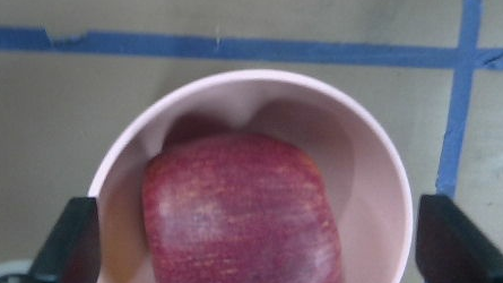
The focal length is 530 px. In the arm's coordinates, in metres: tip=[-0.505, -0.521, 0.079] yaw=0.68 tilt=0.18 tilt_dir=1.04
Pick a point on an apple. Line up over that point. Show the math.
Apple: at (243, 238)
Where the gripper would land: (242, 188)
Offset right in the picture ~ -0.001 m
Offset up in the picture ~ -0.016 m
Picture right, in the arm's axes = (cos(yaw), sin(yaw)) = (cos(0.68), sin(0.68)) = (0.778, 0.629)
Picture up, in the arm's axes = (-sin(yaw), cos(yaw)) = (-0.629, 0.778)
Move = offset right * picture right + offset up * picture up = -0.001 * (0.778, 0.629) + (-0.016) * (-0.629, 0.778) = (0.009, -0.013) m
Target = tip + move = (-0.505, -0.521) + (0.009, -0.013) = (-0.496, -0.534) m
Distance to move = sqrt(0.009**2 + (-0.013)**2) = 0.016 m
Lined up before moving (within 0.02 m)? 0.016 < 0.02, so yes
